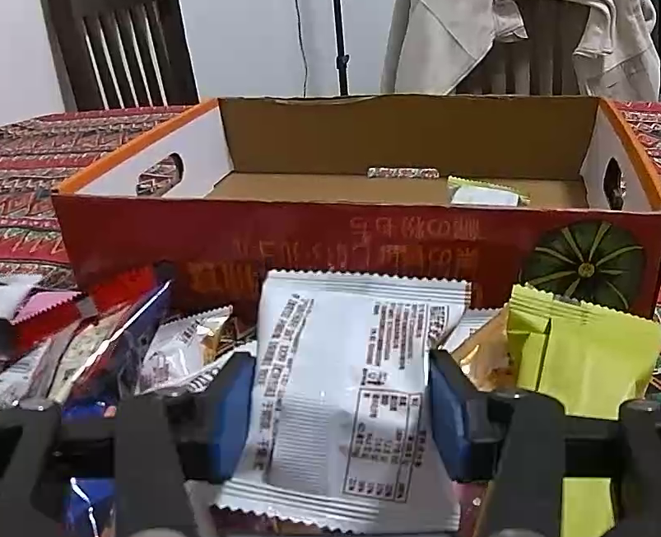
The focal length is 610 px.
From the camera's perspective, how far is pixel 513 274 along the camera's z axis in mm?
268

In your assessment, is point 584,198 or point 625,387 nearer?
point 625,387

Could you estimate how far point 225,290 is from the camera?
0.319 m

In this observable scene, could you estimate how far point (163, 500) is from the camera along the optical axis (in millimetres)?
66

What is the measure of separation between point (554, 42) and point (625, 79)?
0.164 metres

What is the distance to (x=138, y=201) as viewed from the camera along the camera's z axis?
303mm

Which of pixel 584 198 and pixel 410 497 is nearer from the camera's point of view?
pixel 410 497

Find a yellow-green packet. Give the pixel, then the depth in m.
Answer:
(587, 361), 0.172 m

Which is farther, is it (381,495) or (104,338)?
(104,338)

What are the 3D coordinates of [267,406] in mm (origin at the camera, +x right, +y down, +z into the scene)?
(-13, 29, 128)

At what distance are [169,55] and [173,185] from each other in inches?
35.49

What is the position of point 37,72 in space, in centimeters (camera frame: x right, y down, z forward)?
(-49.4, -32.1, 90.6)

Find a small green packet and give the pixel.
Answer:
(484, 193)

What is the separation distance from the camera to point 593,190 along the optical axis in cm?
40.4

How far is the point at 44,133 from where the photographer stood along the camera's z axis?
78.3cm

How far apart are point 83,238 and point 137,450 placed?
281 millimetres

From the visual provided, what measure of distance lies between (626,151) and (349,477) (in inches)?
11.40

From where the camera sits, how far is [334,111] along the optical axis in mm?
485

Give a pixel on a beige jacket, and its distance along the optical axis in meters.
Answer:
(458, 6), 1.131 meters

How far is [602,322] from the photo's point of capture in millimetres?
184

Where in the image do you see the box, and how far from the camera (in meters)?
(356,237), 0.280 meters
